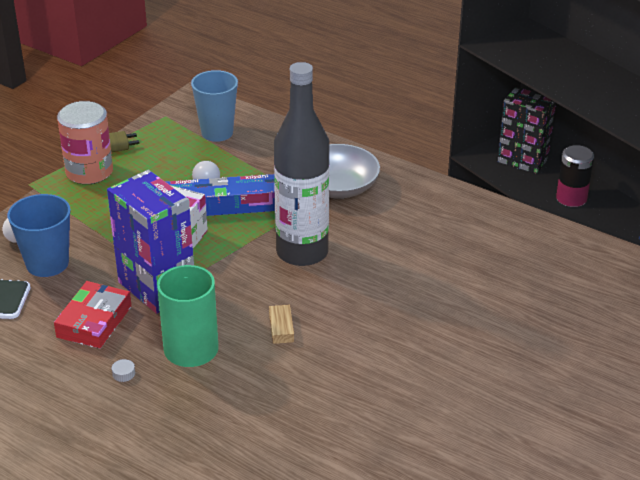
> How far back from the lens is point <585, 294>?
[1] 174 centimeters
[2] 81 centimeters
1
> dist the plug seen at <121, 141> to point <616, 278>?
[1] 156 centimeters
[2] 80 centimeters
2
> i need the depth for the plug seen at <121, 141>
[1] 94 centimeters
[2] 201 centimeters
2
